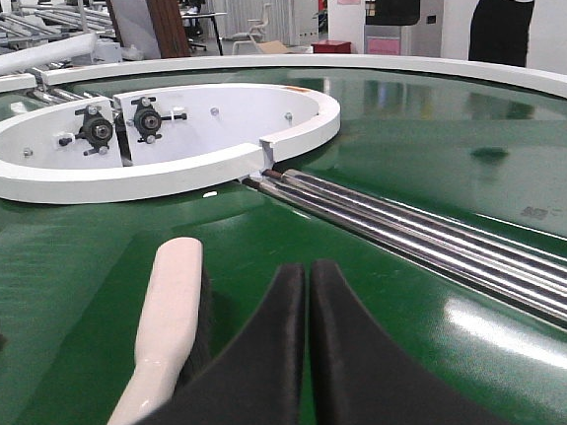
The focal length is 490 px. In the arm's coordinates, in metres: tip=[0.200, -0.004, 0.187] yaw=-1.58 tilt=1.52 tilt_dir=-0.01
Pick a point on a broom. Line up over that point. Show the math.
Broom: at (170, 315)
Spot straight below the gripper: (302, 296)
Offset right in the picture ≈ -0.086 m
Offset up in the picture ≈ 0.149 m (as if seen from straight overhead; perspective puts the point's pixel below the landing spot)
Picture right, in the arm's axes = (cos(yaw), sin(yaw)) = (cos(-1.58), sin(-1.58)) = (-0.009, -1.000)
Picture up, in the arm's axes = (-sin(yaw), cos(yaw)) = (1.000, -0.009)
Move = offset right × picture right + offset up × picture up = -0.086 × (-0.009, -1.000) + 0.149 × (1.000, -0.009) = (0.150, 0.085) m
New position = tip + move = (0.200, -0.004) + (0.150, 0.085) = (0.350, 0.081) m
Length of the move = √(0.150² + 0.085²) = 0.172 m
Lined up already (within 0.02 m)? 0.172 ≥ 0.02, so no
